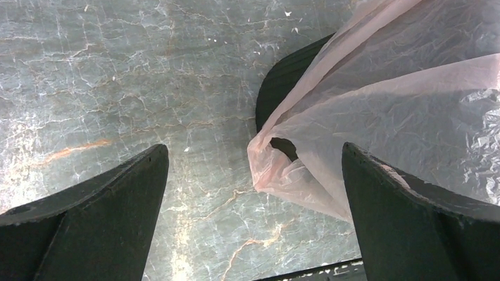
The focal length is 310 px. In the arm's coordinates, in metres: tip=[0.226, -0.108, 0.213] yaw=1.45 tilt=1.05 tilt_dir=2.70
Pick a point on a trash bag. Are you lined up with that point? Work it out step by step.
Trash bag: at (403, 39)
Spot straight below the gripper: (161, 144)
Error right in the image ≈ 0.103 m
Error up in the image ≈ 0.069 m
Image right, in the arm's axes = (cos(yaw), sin(yaw)) = (cos(1.45), sin(1.45)) = (0.121, 0.993)
Image up, in the arm's axes = (-sin(yaw), cos(yaw)) = (-0.993, 0.121)
Move = error right · image right + error up · image up = 0.103 · (0.121, 0.993) + 0.069 · (-0.993, 0.121) = (-0.056, 0.111) m
Goal = tip + move = (0.226, -0.108) + (-0.056, 0.111) = (0.170, 0.003) m
Length of the move = √((-0.056)² + 0.111²) = 0.124 m
Lined up (within 0.02 m)? 0.124 ≥ 0.02, so no
